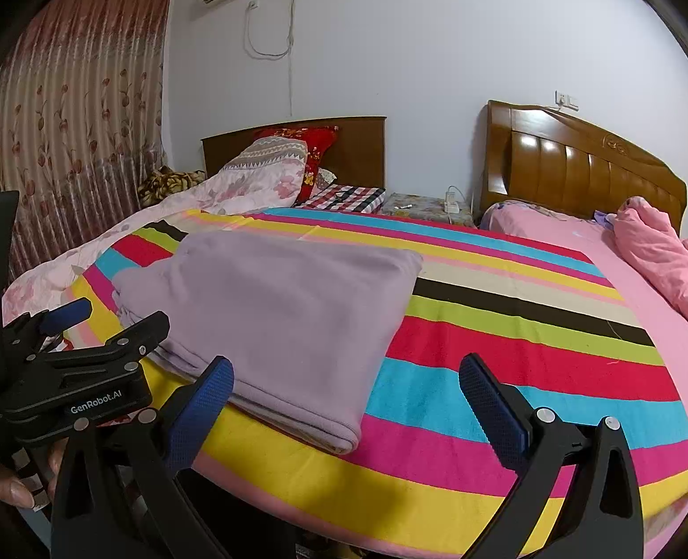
The range from the camera to the surface at (x=564, y=273) is 37.2 cm.
The z-distance from the camera to the surface at (x=330, y=258) is 30.9 cm.
In the real scene, the surface at (x=229, y=75) and the surface at (x=451, y=291) are separated by 223.1 cm, point to point.
